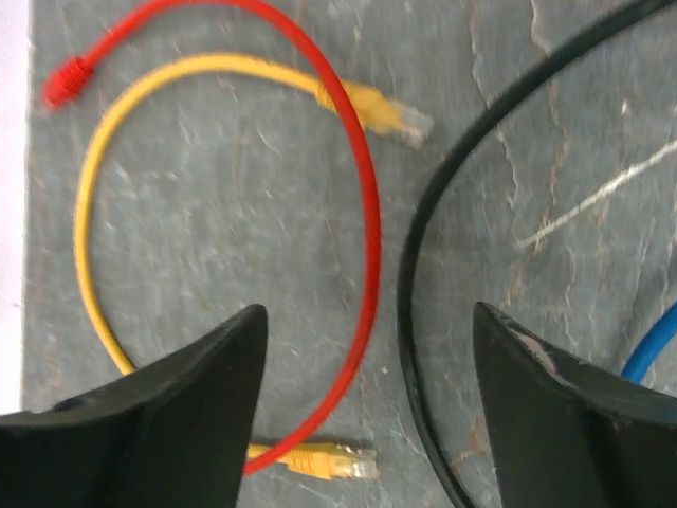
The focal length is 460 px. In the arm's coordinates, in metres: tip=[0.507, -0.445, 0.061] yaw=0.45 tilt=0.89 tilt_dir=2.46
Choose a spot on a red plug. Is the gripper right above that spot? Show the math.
Red plug: pixel (66, 84)
Going straight down, the gripper lands at: (410, 294)
Error right in the picture ≈ -0.193 m
Error up in the picture ≈ 0.101 m
Picture right, in the arm's axes = (cos(yaw), sin(yaw)) = (cos(0.45), sin(0.45)) = (0.900, 0.435)
Picture up, in the arm's axes = (-sin(yaw), cos(yaw)) = (-0.435, 0.900)
Move = error right * picture right + error up * picture up = -0.193 * (0.900, 0.435) + 0.101 * (-0.435, 0.900) = (-0.218, 0.007) m
Target = tip + move = (0.507, -0.445) + (-0.218, 0.007) = (0.289, -0.438) m
Distance to move = sqrt((-0.218)^2 + 0.007^2) = 0.218 m
Lined up (within 0.02 m)? 0.218 >= 0.02, so no
